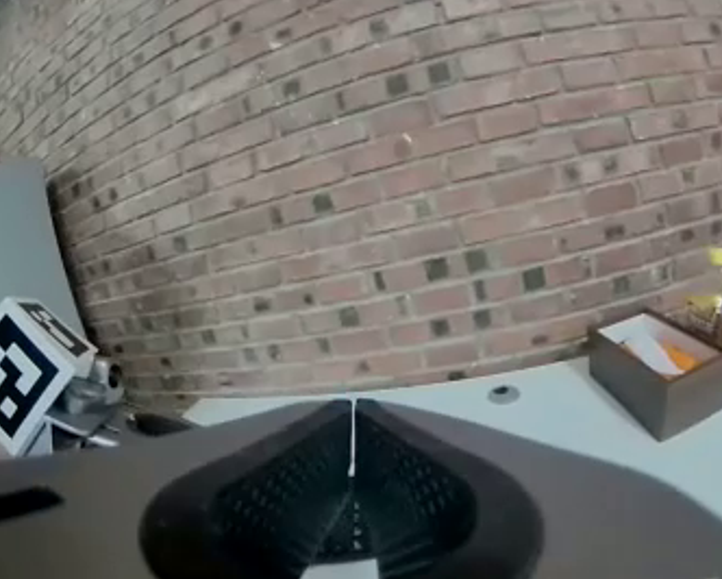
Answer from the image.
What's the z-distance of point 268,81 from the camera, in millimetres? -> 559 millimetres, roughly.
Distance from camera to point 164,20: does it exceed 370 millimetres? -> yes
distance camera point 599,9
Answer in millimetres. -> The depth is 400 millimetres.
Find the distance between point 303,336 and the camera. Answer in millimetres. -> Approximately 711 millimetres.
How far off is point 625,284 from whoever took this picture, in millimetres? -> Its depth is about 551 millimetres.
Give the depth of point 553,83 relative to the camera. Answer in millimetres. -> Estimated at 469 millimetres.
